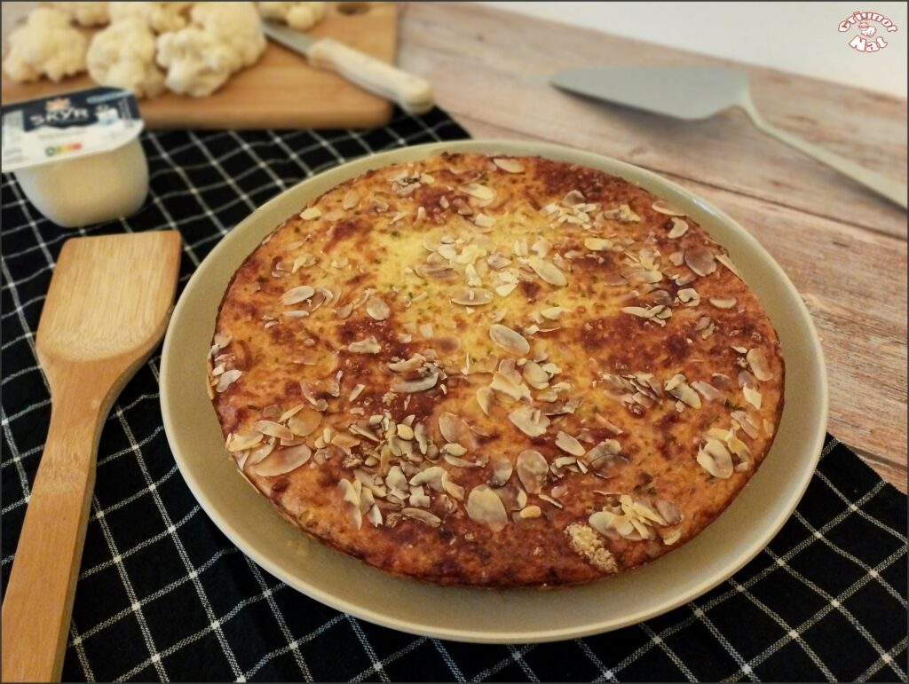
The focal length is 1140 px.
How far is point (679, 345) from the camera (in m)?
0.487
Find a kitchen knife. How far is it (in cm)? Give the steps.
Pixel: (356, 68)
Opposite edges: (262, 25), (430, 103)
Size in pixels = √((430 − 262)² + (103 − 25)²) = 185 px
Physical size ≈ 11.8 cm
Depth = focal length × physical size / size in pixels = 1140 × 11.8 / 185 = 72.7 cm
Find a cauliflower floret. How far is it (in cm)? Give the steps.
Pixel: (126, 58)
Opposite edges: (105, 29), (154, 96)
Size in pixels = √((154 − 105)² + (96 − 29)²) = 83 px
Physical size ≈ 5.2 cm
Depth = focal length × physical size / size in pixels = 1140 × 5.2 / 83 = 71.4 cm
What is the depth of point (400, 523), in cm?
44.1
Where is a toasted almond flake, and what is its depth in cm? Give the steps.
Pixel: (282, 460)
Opposite edges: (255, 471), (311, 450)
Size in pixels = √((311 − 255)² + (471 − 450)²) = 60 px
Physical size ≈ 2.4 cm
Depth = focal length × physical size / size in pixels = 1140 × 2.4 / 60 = 45.6 cm
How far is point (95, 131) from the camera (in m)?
0.628
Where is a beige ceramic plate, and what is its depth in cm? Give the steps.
Pixel: (493, 604)
Opposite edges: (170, 436), (816, 463)
Size in pixels = √((816 − 170)² + (463 − 436)²) = 647 px
Physical size ≈ 25.9 cm
Depth = focal length × physical size / size in pixels = 1140 × 25.9 / 647 = 45.6 cm
